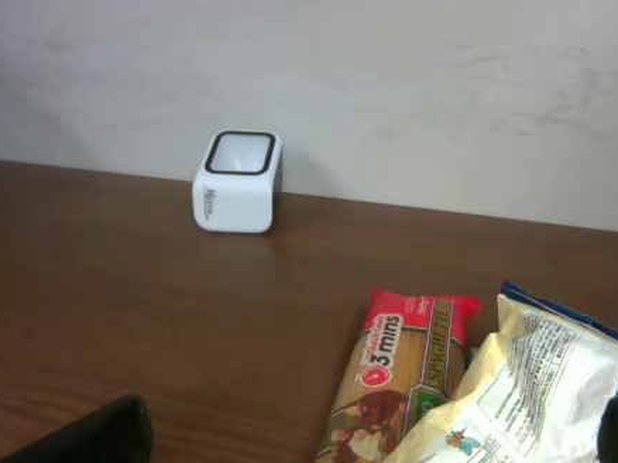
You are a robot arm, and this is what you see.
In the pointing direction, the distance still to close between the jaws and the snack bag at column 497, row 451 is 8.8 cm.
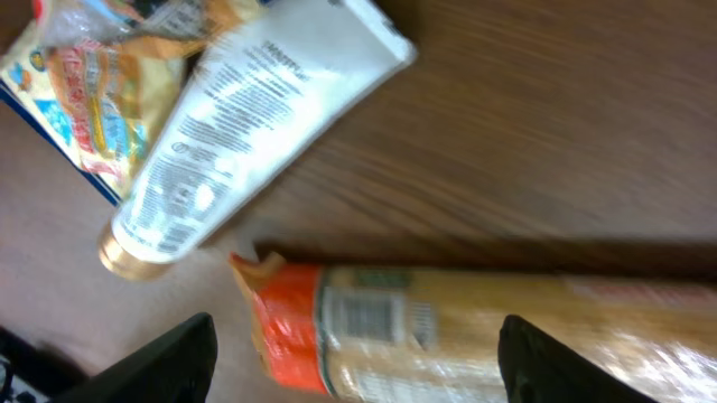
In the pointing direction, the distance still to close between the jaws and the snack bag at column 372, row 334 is 6.4 cm.
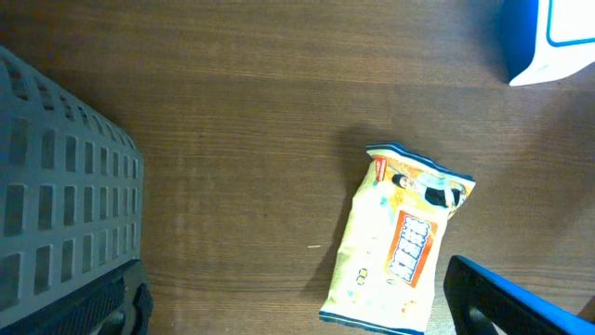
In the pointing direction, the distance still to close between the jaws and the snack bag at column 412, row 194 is 22.1 cm.
